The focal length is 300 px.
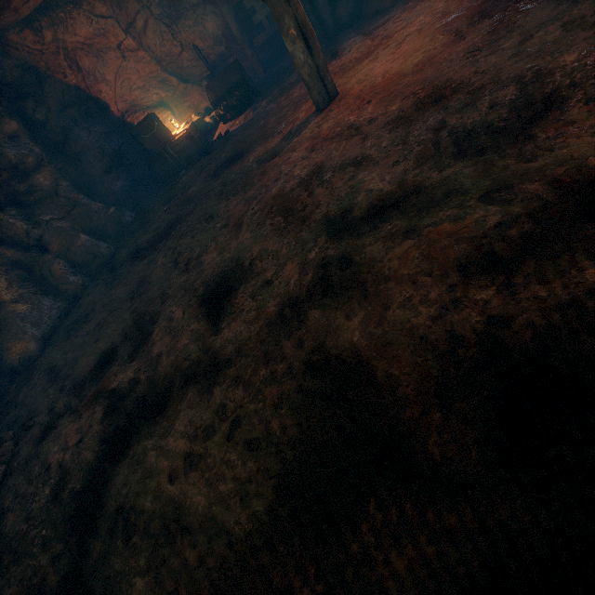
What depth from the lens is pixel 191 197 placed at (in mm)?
7848

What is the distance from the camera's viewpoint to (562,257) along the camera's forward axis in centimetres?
207

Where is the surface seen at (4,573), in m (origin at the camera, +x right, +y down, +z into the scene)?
(-3.03, 2.85, 3.08)

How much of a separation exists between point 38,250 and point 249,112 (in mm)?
7566

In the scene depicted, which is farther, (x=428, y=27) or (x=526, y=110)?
(x=428, y=27)

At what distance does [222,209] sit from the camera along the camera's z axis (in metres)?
5.80

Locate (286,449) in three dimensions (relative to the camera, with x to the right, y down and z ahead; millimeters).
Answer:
(-85, 1204, 2357)

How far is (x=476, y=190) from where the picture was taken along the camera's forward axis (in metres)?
2.83

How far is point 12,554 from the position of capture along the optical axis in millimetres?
3156

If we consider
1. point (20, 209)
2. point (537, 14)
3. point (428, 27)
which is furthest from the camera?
point (20, 209)

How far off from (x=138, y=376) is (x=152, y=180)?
34.2 feet

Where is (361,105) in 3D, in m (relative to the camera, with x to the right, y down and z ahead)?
(1.17, -3.54, 5.49)

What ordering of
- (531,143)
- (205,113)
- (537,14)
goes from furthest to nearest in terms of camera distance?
(205,113) → (537,14) → (531,143)

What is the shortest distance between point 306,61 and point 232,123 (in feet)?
18.4

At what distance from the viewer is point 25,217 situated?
852 cm

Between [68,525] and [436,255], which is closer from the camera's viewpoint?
[436,255]

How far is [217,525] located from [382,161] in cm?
429

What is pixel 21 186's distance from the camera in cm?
845

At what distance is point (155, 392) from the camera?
12.4ft

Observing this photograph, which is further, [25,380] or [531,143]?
[25,380]

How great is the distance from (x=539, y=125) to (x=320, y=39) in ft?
33.7

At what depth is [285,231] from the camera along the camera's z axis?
428 centimetres

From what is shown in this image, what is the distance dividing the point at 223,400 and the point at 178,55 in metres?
14.9
